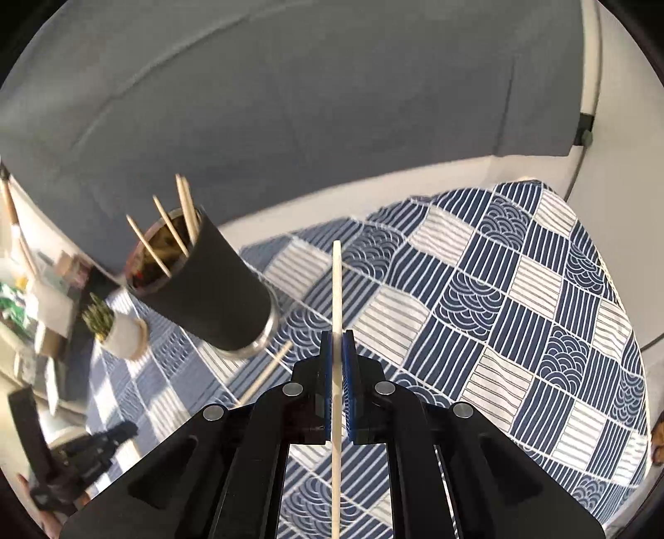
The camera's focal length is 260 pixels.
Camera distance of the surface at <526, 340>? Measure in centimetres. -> About 22.1cm
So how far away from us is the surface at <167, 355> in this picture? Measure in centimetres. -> About 32.5cm
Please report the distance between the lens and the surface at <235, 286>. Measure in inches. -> About 9.5in
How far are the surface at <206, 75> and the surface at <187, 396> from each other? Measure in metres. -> About 0.423m
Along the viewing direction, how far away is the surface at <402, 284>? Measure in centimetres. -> About 29.9cm
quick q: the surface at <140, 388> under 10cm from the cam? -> No
